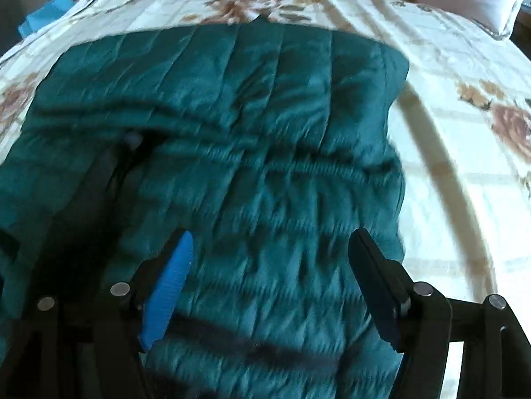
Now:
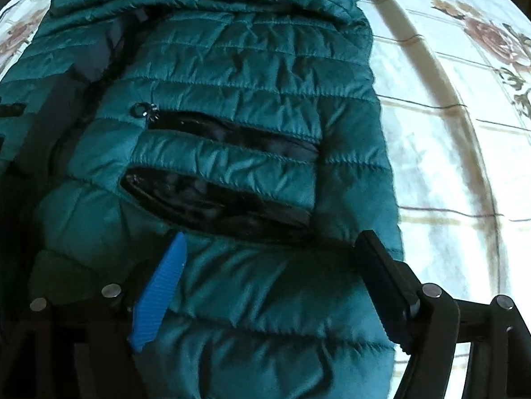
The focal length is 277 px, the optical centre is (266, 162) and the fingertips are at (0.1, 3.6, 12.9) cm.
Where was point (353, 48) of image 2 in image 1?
[384, 215]
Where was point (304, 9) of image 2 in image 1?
[329, 155]
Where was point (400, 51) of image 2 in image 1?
[430, 185]
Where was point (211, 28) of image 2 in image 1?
[217, 178]
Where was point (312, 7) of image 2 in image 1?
[339, 153]
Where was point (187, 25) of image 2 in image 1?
[189, 171]
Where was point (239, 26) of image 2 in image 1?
[250, 176]
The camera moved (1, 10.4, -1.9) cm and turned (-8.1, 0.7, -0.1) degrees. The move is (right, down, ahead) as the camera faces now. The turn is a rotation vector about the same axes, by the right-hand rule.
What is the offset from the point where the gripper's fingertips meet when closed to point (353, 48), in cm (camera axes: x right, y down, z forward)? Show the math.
In image 1: (384, 215)
Lens distortion: too large to triangulate
Estimated depth: about 20.6 cm
Right of the camera: about 7.1 cm
Down from the camera: about -9.4 cm
Offset = (right, down, depth) - fingertips = (7.1, -9.4, 20.6) - (0.1, 3.6, 12.9) = (7.0, -13.0, 7.7) cm
Is that point where the fingertips would close? no
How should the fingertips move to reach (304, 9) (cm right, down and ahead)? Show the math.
In image 1: (329, 155)
Lens distortion: too large to triangulate
Estimated depth: about 22.2 cm
Right of the camera: about 3.4 cm
Down from the camera: about -13.8 cm
Offset = (right, down, depth) - fingertips = (3.4, -13.8, 22.2) - (0.1, 3.6, 12.9) = (3.3, -17.4, 9.3) cm
Is that point where the fingertips would close? no
